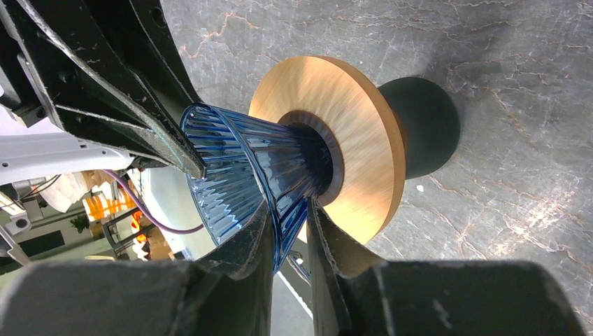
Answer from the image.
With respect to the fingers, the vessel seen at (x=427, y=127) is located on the right.
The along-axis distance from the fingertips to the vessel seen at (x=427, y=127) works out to 10cm.
